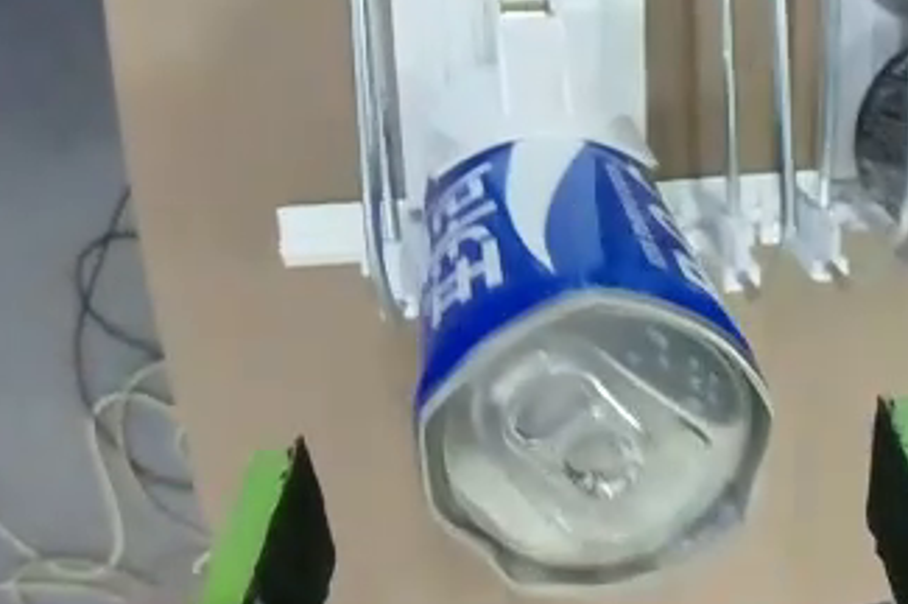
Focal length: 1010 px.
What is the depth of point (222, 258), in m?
0.272
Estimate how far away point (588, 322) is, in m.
0.133
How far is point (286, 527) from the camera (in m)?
0.124
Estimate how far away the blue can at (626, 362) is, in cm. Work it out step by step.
Real span ≈ 4.7 cm
Endpoints: (420, 362), (755, 362)
Apparent span = 755 - 420 = 335 px
Distance = focal length · real span / apparent span = 1010 · 4.7 / 335 = 14.2 cm
